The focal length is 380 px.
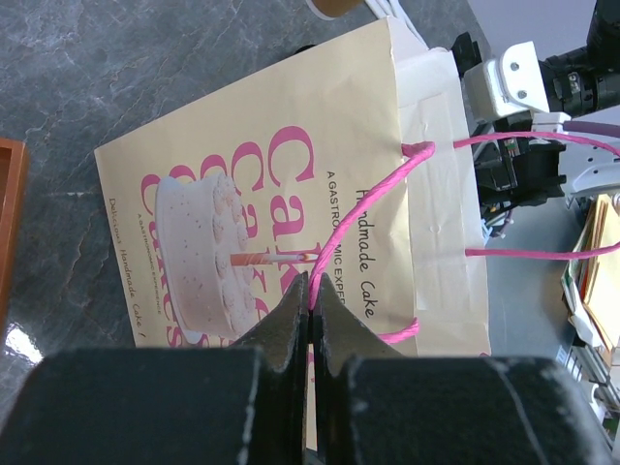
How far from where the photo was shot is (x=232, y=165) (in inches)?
8.65

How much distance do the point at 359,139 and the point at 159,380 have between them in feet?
0.511

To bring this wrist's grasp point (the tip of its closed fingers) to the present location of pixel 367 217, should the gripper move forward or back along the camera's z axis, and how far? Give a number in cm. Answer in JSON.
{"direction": "forward", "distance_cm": 2.5}

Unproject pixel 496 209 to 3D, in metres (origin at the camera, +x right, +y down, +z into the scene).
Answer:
(0.329, -0.044, 0.687)

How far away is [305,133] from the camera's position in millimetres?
188

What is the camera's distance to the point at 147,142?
10.60 inches

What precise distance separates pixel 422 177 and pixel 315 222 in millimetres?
104

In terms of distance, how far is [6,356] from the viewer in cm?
30.6

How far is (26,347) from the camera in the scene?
0.313 meters

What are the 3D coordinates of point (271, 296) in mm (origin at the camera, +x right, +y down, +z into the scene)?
(-25, 35, 213)

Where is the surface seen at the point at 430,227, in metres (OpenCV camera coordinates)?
(0.079, -0.005, 0.261)

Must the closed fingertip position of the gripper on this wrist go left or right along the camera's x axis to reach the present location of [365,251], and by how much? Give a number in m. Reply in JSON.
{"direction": "right", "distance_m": 0.025}

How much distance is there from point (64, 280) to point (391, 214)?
306 millimetres

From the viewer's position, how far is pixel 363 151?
0.173m

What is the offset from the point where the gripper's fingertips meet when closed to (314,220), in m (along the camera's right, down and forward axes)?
(0.001, -0.025, 0.042)

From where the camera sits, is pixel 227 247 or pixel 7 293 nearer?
pixel 227 247

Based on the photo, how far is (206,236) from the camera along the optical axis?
9.45 inches

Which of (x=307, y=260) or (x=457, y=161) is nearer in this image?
(x=307, y=260)

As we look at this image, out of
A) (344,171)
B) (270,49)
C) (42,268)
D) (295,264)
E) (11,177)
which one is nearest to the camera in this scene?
(344,171)

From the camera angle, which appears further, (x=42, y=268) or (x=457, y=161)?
(x=42, y=268)

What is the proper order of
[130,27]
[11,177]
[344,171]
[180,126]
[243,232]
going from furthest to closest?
[130,27] > [11,177] > [180,126] > [243,232] > [344,171]

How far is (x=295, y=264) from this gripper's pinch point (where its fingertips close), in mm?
51

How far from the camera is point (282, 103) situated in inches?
7.64

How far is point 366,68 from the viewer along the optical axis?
6.65 inches

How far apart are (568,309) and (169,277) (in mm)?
842

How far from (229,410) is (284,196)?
0.567ft

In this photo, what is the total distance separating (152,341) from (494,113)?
12.69 inches
